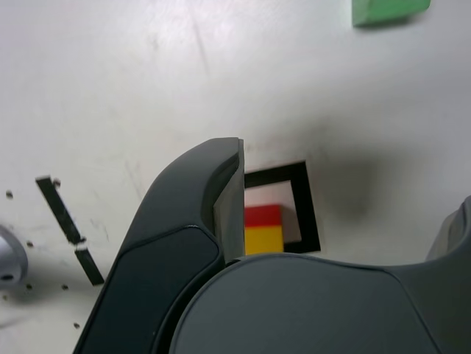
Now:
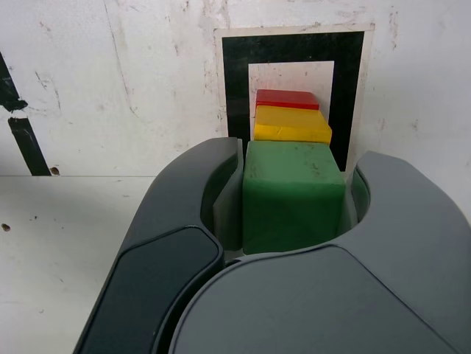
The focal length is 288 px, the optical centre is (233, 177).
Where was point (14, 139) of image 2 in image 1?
[79, 263]
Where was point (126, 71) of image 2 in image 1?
hidden
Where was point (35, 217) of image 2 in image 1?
hidden
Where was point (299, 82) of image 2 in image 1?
[270, 198]
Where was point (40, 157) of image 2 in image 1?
[97, 272]
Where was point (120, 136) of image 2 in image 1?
hidden
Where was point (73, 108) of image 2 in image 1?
[117, 237]
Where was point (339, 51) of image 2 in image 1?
[292, 175]
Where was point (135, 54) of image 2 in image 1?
hidden
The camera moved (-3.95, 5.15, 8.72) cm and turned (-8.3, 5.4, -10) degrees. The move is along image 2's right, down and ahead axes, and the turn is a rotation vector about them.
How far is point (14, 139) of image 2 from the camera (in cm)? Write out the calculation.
Same point in image 1: (79, 263)
Lens distortion: small
With the camera's turn undone = (79, 263) rotated by (8.3, -5.4, 10) degrees = (37, 192)
Parallax in y = 192 − 139 = 53 px
Pixels from centre = 192 − 177 = 15 px
Depth = (focal length × move down − pixels from centre × move ahead) ÷ parallax = (288 × 5.15 − 15 × 8.72) ÷ 53 = (1483.2 − 130.8) ÷ 53 = 1352.4 ÷ 53 = 25.5 cm
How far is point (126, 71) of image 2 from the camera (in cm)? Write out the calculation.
Same point in image 1: hidden, so can't triangulate
Depth ≈ 21.6 cm
